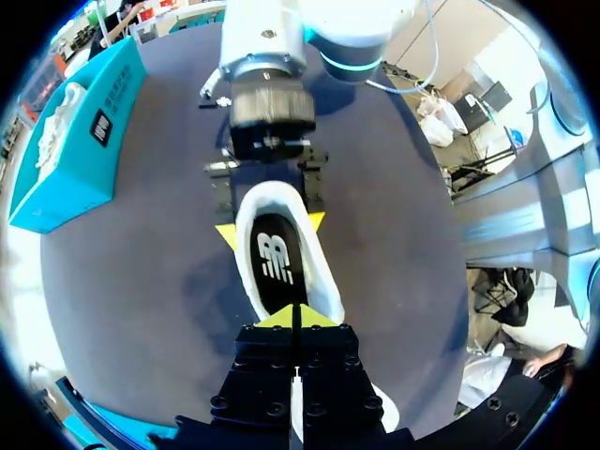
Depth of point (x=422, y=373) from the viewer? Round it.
26 cm
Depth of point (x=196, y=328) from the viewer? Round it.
21 cm
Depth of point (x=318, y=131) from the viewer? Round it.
30 cm
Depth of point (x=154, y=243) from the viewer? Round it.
22 cm
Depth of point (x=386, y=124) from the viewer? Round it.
34 cm
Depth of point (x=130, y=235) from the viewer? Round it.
21 cm
